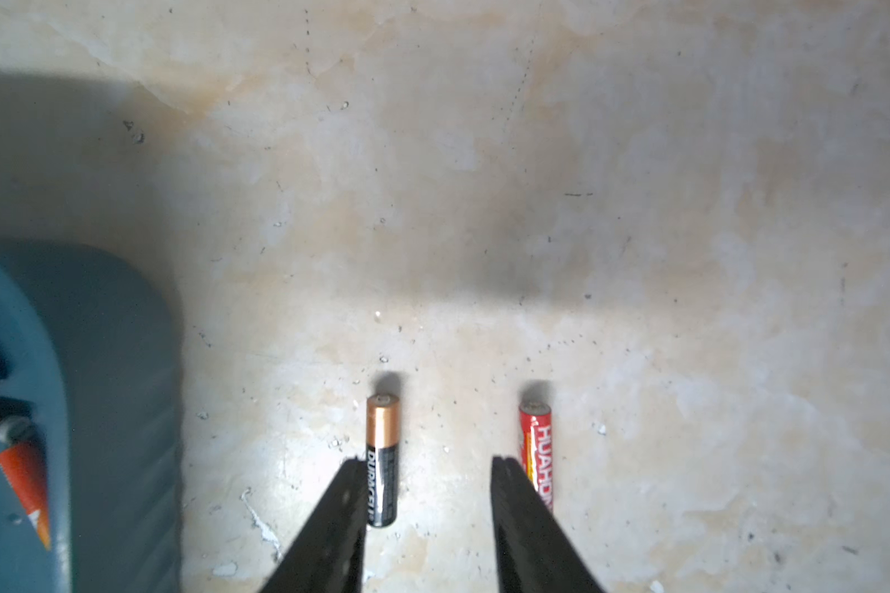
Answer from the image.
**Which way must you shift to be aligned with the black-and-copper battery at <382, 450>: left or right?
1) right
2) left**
2

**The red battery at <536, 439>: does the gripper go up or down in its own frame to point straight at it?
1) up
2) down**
2

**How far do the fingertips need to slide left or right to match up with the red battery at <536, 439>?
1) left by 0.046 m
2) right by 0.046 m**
2

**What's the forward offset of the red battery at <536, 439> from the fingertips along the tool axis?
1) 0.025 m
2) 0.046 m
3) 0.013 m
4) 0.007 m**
2

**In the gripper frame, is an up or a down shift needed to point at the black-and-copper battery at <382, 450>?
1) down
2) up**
1

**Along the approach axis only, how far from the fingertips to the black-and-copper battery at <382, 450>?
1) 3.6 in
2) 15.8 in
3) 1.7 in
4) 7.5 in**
3

